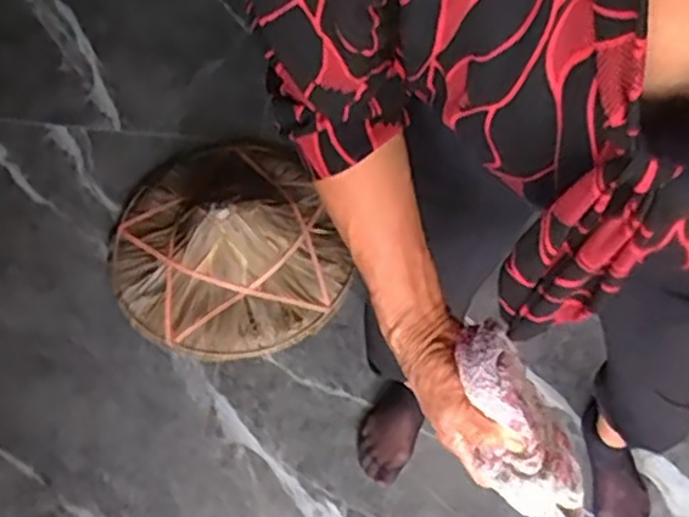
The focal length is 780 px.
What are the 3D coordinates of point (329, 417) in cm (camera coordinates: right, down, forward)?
(-2.4, 24.8, 122.4)

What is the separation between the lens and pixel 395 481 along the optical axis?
117.6 cm

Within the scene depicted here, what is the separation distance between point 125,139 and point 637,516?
106.7 cm

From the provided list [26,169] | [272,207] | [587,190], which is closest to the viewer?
[587,190]

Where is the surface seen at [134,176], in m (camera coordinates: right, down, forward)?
(-0.376, -0.146, 1.409)

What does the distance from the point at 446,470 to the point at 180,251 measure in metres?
0.54

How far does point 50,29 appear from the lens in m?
1.56

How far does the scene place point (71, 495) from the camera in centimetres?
117.1

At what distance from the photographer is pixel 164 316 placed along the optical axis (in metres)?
1.26

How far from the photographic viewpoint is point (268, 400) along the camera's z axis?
1.25m

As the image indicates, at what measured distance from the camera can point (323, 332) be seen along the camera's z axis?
1.29 m

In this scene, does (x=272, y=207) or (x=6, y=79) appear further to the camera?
(x=6, y=79)

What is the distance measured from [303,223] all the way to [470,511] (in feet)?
1.75

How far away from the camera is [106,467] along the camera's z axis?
1192 millimetres

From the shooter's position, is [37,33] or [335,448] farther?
[37,33]

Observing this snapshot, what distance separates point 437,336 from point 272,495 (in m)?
0.71

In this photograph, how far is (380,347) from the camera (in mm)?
1266

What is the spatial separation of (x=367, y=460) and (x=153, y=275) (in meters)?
0.47

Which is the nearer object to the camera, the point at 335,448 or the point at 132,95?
the point at 335,448

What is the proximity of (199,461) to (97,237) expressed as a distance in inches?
17.11

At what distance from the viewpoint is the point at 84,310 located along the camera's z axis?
1.30 meters

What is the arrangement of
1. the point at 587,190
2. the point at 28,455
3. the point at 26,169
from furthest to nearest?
1. the point at 26,169
2. the point at 28,455
3. the point at 587,190

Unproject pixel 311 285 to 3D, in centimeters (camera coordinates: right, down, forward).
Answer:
(-5.6, 4.5, 130.9)
